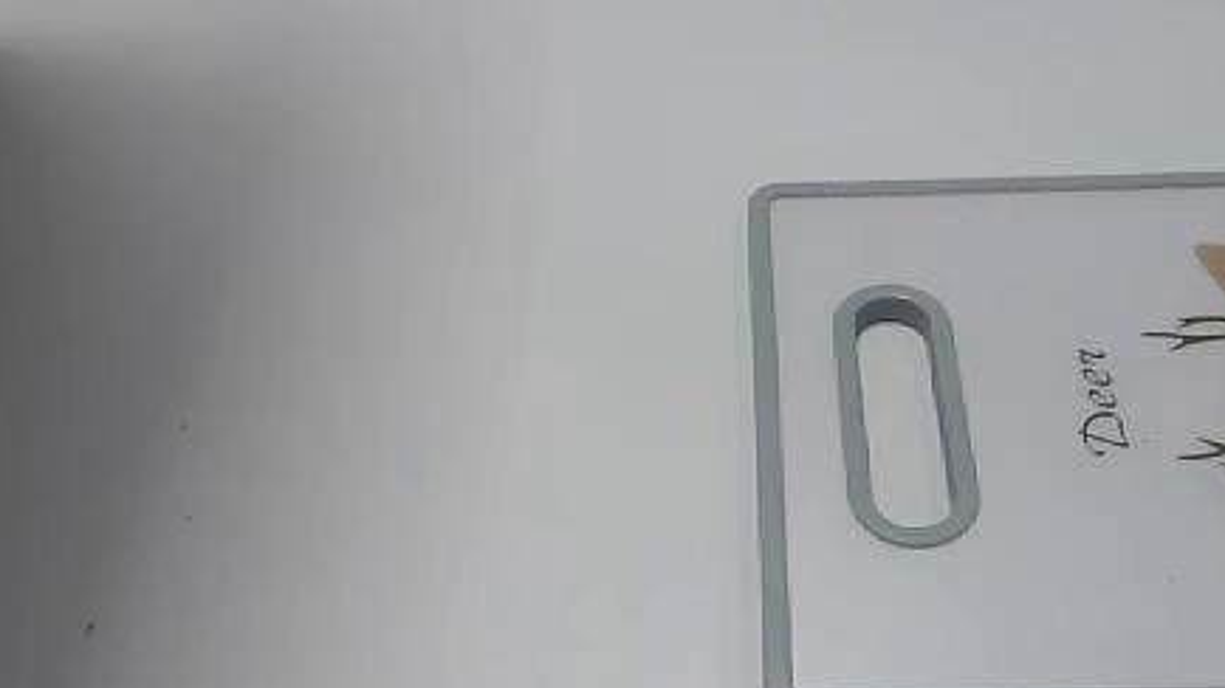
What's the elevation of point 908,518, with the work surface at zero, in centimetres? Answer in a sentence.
Point 908,518 is 0.0 centimetres above the work surface.
